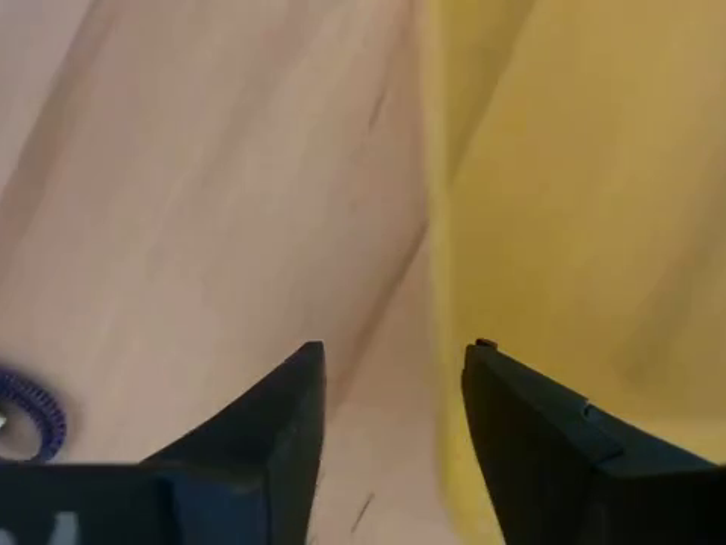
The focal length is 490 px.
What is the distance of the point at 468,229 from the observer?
5.91 inches

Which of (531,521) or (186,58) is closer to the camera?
(531,521)

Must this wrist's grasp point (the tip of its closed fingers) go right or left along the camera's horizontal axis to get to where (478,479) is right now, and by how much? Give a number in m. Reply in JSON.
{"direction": "right", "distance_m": 0.027}

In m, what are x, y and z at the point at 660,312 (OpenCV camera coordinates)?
(0.087, 0.012, 0.144)

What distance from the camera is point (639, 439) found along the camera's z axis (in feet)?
0.211

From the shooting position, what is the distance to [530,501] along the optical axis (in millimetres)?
77

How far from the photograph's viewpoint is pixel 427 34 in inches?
6.03

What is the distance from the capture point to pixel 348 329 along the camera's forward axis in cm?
15.3

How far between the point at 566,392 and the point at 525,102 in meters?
0.101

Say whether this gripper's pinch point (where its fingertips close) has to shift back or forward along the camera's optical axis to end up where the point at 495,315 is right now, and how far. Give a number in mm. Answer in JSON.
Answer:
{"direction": "forward", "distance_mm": 39}

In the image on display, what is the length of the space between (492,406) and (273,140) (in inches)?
4.30

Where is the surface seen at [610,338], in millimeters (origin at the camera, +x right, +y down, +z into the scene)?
(73, 19, 145)

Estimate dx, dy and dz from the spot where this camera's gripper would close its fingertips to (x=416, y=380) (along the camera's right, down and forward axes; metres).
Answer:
(0.008, 0.013, 0.041)

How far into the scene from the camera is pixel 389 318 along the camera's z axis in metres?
0.152

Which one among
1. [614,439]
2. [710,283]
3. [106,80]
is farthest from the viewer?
[106,80]

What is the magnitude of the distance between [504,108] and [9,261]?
17.2 centimetres

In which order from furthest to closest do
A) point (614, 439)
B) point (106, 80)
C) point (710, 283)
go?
1. point (106, 80)
2. point (710, 283)
3. point (614, 439)

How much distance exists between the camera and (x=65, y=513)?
3.4cm

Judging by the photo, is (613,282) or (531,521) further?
(613,282)

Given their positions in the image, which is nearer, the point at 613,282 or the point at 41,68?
the point at 613,282

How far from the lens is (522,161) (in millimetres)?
149

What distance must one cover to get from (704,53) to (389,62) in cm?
9.2

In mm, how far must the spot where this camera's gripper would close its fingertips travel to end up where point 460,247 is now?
54

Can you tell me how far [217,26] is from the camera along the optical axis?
0.161 metres

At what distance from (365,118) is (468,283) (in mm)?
61

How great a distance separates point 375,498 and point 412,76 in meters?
0.132

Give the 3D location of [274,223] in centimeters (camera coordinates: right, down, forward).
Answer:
(-2.8, -1.6, 15.6)
